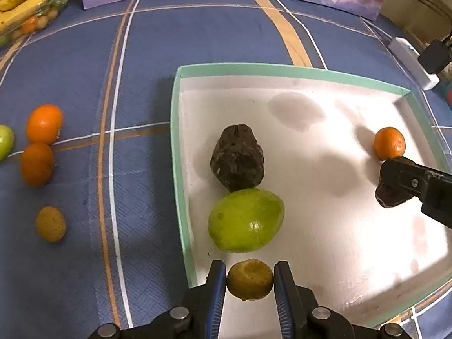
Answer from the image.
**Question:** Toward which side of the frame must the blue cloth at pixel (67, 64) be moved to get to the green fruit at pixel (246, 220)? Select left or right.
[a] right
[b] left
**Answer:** a

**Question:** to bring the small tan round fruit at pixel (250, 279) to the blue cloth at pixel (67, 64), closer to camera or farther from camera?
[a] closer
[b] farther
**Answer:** b

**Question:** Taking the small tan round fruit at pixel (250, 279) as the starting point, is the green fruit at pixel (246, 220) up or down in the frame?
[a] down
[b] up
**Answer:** b

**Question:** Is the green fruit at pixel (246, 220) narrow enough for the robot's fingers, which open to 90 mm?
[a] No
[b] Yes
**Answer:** b

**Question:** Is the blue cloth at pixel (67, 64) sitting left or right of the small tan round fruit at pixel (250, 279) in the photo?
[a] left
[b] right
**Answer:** a

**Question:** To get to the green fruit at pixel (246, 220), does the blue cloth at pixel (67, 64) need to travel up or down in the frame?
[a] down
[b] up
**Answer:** a

